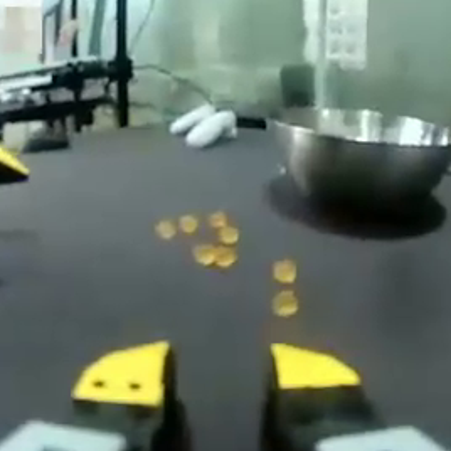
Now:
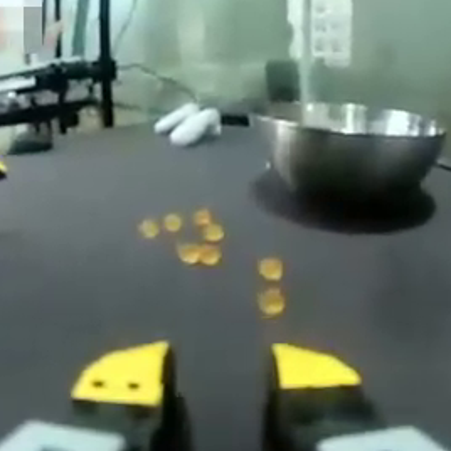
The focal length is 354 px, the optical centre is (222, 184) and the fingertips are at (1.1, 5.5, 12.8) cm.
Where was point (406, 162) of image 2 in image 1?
[418, 171]
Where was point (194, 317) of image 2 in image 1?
[207, 318]
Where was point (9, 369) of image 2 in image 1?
[26, 364]
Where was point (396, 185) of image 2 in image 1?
[408, 194]
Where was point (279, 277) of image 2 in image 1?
[293, 280]
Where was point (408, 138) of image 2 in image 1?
[420, 148]
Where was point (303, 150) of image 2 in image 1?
[318, 157]
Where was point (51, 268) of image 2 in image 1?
[68, 266]
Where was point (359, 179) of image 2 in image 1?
[372, 186]
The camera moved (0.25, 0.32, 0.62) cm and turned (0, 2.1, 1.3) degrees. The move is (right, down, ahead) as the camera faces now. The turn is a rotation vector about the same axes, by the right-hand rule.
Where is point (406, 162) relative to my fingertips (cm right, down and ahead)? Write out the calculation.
Match in image 1: (418, 171)
Lens distortion: too large to triangulate
Depth by eye ≈ 25.4 cm
Right of the camera ≈ 14.7 cm
Down from the camera ≈ -1.7 cm
From the fingertips = (right, down, depth) - fingertips = (14.7, -1.7, 25.4) - (1.1, 5.5, 12.8) = (13.6, -7.2, 12.6) cm
Between the fingers? no
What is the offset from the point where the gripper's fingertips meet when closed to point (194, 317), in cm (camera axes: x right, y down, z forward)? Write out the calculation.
Match in image 1: (207, 318)
Lens distortion: small
Without the rotation = (207, 318) rotated by (0, -2.1, -1.3) degrees = (197, 319)
Disparity in x = 197 - 194 = 3 px, too small to triangulate
Depth by eye ≈ 19.5 cm
Right of the camera ≈ -1.6 cm
Down from the camera ≈ 7.7 cm
From the fingertips = (right, down, depth) - fingertips = (-1.6, 7.7, 19.5) - (1.1, 5.5, 12.8) = (-2.7, 2.2, 6.7) cm
Between the fingers? no
